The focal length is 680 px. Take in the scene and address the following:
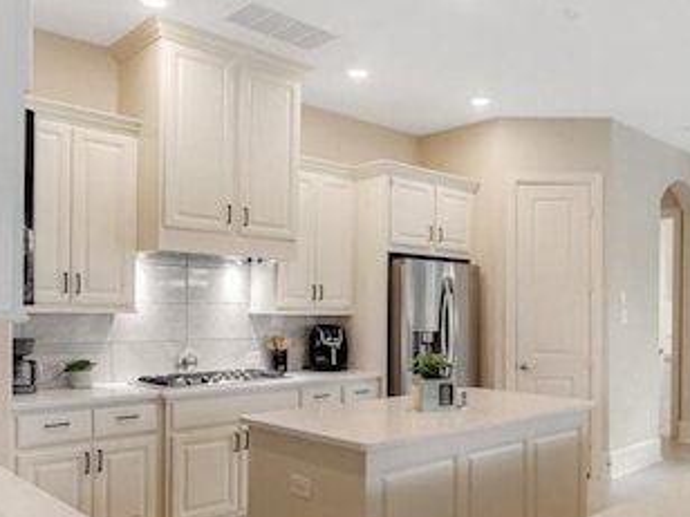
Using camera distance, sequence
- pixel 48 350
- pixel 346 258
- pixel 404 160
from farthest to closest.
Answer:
pixel 404 160 → pixel 346 258 → pixel 48 350

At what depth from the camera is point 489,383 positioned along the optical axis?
17.2 ft

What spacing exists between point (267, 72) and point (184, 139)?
2.36ft

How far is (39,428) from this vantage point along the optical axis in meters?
3.16

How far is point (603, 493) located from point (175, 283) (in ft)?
10.8

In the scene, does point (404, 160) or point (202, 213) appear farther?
point (404, 160)

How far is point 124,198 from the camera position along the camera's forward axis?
3839 millimetres

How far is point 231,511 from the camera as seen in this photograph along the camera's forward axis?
370 cm

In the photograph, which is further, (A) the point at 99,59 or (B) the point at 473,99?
(B) the point at 473,99

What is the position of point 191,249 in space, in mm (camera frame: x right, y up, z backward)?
(-835, 38, -3832)

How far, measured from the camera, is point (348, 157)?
530cm

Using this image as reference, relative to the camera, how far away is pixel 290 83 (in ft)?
14.2

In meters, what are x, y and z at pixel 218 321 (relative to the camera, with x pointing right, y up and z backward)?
(-0.81, -0.42, -4.44)

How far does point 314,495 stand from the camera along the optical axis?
2.47 m

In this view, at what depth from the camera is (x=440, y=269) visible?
4.86 meters

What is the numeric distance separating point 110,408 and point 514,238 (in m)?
3.22

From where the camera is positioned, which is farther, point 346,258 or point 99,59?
point 346,258

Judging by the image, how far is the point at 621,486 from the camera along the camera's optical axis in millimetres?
4810

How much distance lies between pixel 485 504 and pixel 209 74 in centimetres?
272

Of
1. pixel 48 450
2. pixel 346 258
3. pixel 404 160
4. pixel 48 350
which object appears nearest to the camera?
pixel 48 450

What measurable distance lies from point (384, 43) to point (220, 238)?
1447 millimetres

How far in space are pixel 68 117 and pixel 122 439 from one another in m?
1.66

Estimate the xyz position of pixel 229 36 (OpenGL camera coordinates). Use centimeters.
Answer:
(-63, 122, -395)
